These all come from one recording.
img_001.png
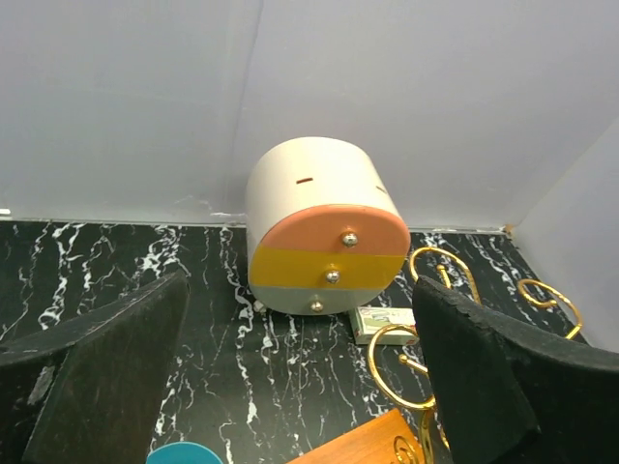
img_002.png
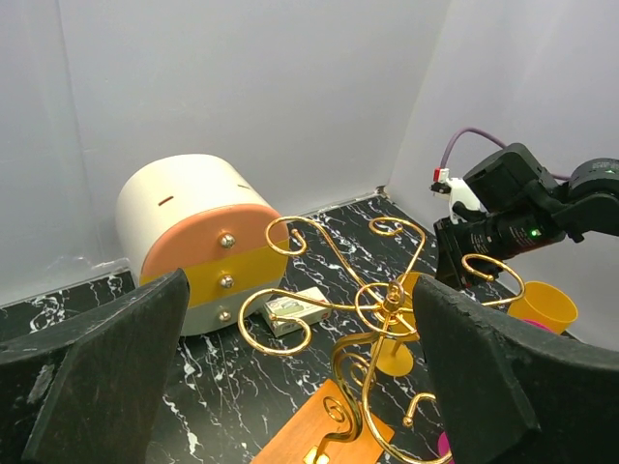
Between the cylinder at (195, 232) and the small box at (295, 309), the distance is 25 centimeters.
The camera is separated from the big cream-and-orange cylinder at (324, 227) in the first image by 48 centimeters.
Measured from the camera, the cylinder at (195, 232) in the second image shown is 48 centimeters away.
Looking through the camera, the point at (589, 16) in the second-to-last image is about 62 centimeters away.
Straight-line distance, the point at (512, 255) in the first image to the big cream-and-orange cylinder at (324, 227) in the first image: 66 centimeters.
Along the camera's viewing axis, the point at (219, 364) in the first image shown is 55 centimeters out.
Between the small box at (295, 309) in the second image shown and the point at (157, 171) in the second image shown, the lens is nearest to the point at (157, 171) in the second image shown.
